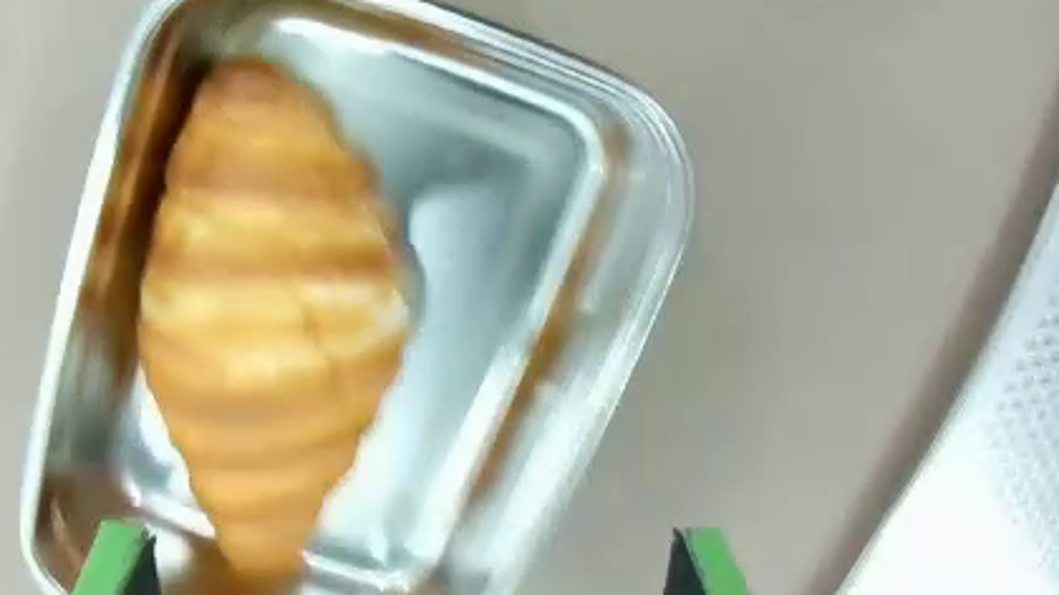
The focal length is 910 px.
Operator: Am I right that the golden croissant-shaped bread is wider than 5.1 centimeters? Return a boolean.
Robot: true
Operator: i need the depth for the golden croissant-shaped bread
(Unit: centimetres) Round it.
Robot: 22
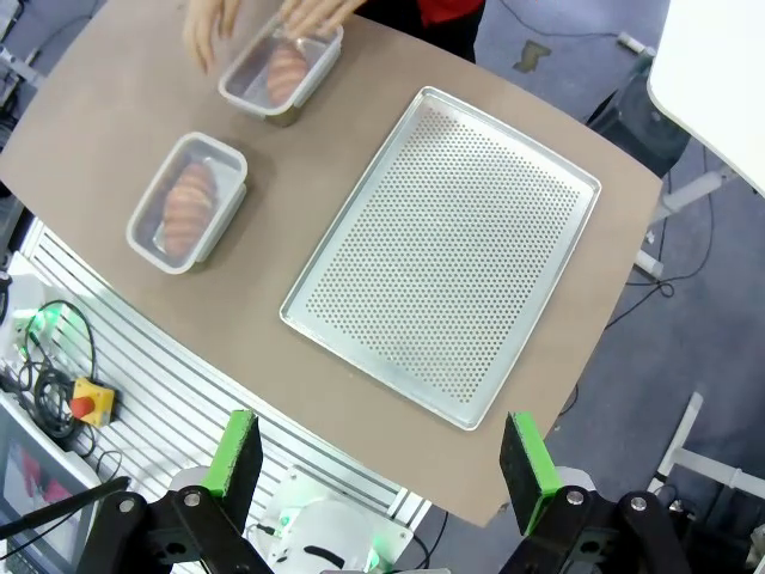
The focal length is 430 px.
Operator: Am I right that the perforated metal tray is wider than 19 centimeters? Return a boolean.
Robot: true
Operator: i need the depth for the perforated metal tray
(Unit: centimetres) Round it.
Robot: 58
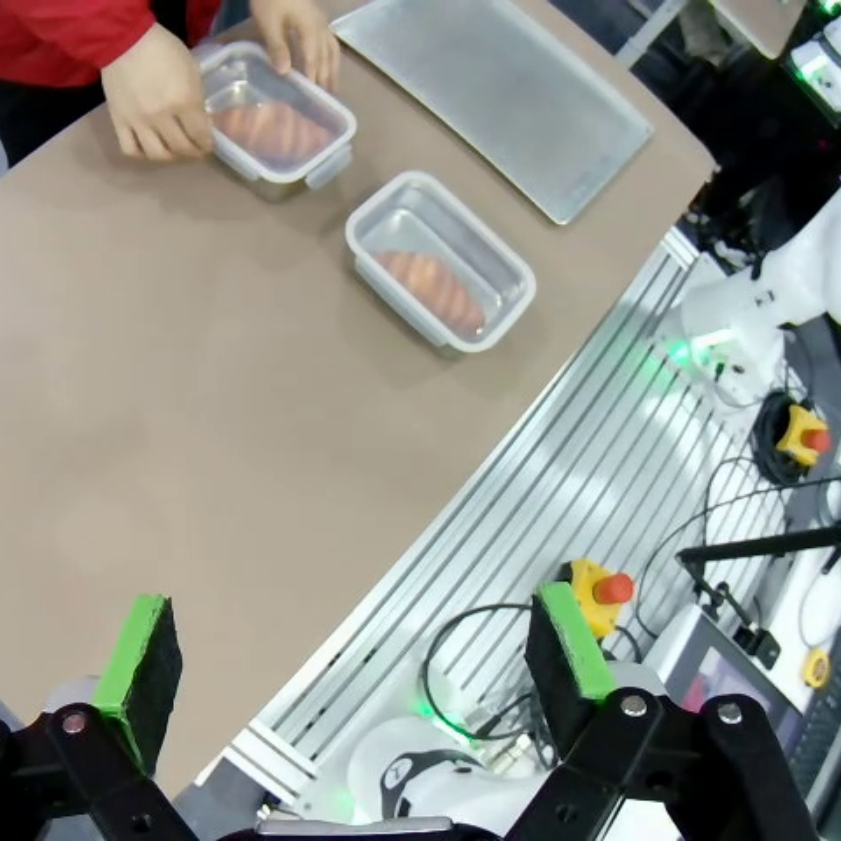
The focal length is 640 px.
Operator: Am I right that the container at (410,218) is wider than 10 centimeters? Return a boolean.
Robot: true
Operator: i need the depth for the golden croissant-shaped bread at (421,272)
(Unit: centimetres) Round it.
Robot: 63
